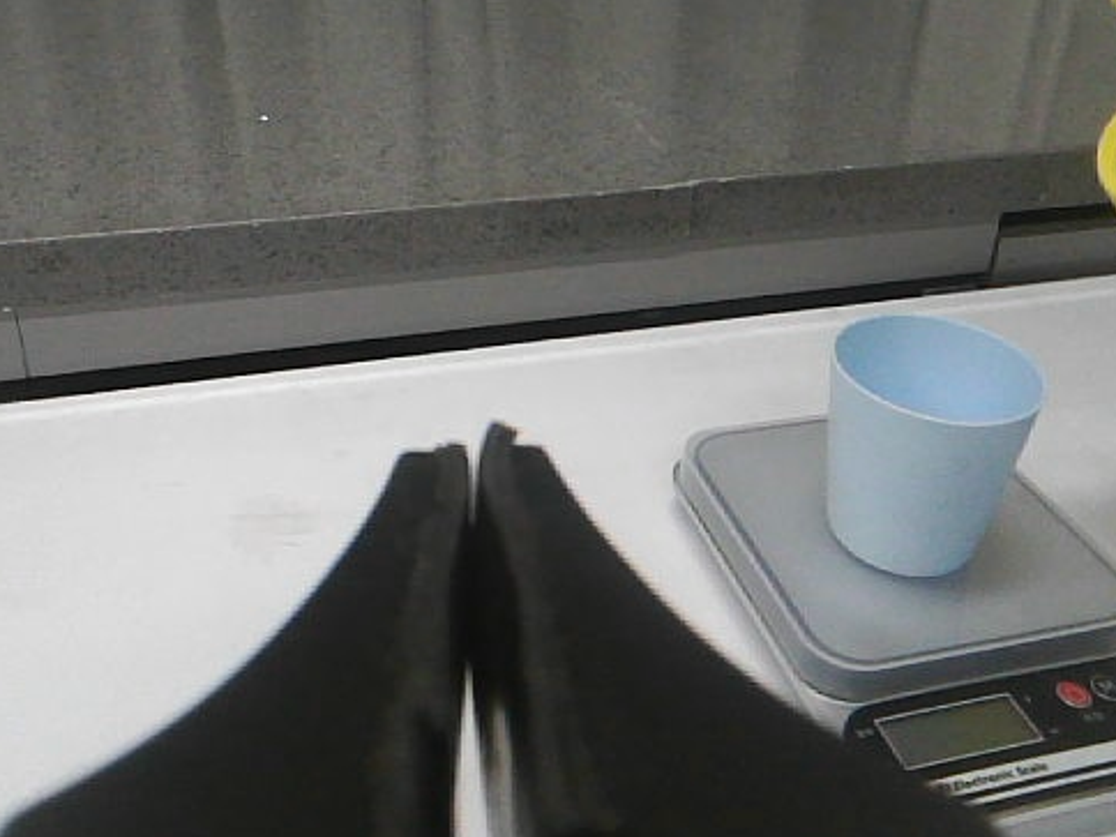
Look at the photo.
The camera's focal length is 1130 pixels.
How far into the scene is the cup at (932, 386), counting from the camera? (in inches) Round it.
18 inches
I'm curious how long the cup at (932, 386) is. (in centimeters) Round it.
10 centimeters
